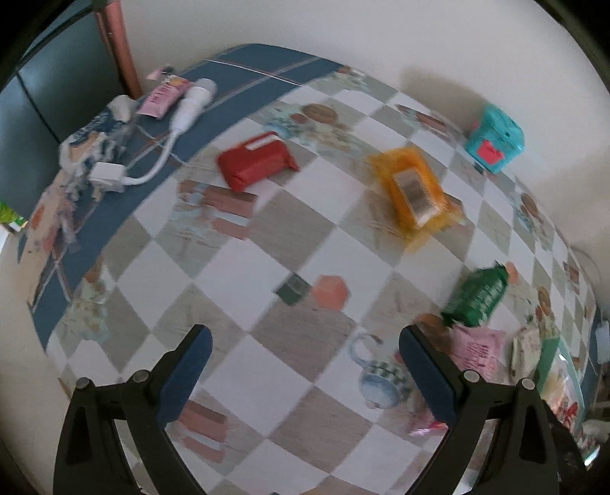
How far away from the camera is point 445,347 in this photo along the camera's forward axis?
7.09 inches

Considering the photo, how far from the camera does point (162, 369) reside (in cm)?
6.8

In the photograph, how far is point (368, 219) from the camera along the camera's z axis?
0.218 metres

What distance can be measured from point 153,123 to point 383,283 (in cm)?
37.9

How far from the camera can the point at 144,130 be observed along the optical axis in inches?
9.80

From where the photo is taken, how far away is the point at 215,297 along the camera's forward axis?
0.183m

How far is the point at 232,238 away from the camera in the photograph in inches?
7.94

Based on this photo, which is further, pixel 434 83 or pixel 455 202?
pixel 434 83

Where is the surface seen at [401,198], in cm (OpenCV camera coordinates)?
(8.8, -5.8, 19.5)

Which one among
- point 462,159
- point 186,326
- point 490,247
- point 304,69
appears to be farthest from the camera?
point 304,69

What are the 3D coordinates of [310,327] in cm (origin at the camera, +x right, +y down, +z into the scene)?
(0.5, 5.2, 18.1)

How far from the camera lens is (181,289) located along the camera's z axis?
18.2cm

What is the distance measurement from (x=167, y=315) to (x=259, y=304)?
0.084m

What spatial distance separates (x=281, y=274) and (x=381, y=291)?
0.087 metres

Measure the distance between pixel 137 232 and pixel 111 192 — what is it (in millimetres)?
92

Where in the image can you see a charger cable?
(167, 152)

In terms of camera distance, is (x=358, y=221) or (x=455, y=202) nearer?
(x=358, y=221)

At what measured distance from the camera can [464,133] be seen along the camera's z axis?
0.296 metres
